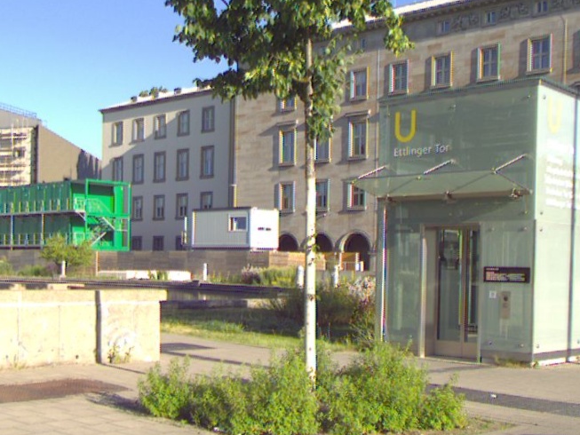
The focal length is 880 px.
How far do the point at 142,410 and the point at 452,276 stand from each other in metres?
8.98

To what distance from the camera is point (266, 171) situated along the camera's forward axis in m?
77.0

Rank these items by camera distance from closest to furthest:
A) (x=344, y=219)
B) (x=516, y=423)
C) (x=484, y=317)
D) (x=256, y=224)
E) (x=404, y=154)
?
(x=516, y=423)
(x=484, y=317)
(x=404, y=154)
(x=256, y=224)
(x=344, y=219)

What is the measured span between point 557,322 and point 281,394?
8.29 metres

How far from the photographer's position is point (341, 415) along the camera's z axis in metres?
7.40

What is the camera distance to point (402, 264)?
1548cm

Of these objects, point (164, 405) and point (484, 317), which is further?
point (484, 317)

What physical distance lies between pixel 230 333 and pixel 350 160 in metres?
55.7

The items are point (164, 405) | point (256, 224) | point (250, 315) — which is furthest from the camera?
point (256, 224)

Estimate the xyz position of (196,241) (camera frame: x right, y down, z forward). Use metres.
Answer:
(-7.13, 1.68, 66.42)

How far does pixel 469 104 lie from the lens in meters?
14.8

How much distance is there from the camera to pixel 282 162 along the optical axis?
248 ft

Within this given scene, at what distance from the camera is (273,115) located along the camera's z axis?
251ft

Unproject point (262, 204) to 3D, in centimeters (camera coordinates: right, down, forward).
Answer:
(-210, -87, 6371)

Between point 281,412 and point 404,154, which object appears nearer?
point 281,412

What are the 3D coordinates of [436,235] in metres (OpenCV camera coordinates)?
(2.40, 0.32, 15.40)

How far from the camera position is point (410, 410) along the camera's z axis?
309 inches

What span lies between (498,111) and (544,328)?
3288 millimetres

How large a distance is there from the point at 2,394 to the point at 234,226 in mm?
55864

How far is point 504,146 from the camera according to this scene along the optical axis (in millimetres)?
14405

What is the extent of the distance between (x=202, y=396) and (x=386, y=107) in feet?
29.7

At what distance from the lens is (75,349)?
1088cm

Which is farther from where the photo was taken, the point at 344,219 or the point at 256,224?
the point at 344,219
